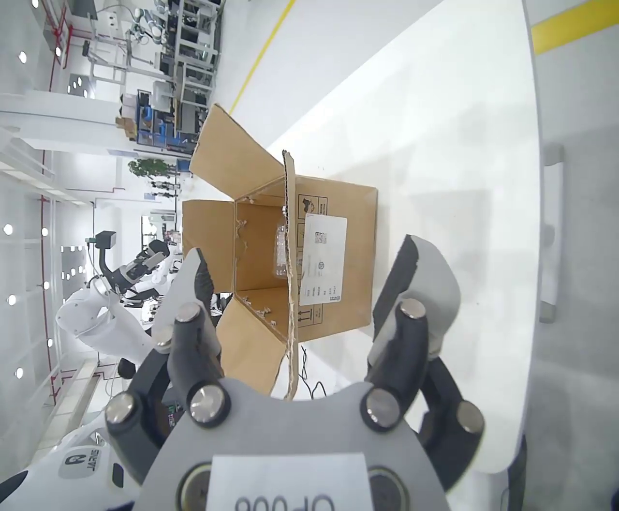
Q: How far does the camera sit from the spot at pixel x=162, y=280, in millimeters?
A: 2090 mm
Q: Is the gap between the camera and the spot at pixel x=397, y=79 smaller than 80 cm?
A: yes
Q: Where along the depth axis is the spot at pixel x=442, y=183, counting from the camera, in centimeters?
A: 28.3 cm
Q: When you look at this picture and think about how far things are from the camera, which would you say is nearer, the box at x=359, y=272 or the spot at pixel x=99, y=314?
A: the box at x=359, y=272
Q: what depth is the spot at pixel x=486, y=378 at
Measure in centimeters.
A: 24.0 cm
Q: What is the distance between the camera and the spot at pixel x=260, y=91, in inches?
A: 95.1 in
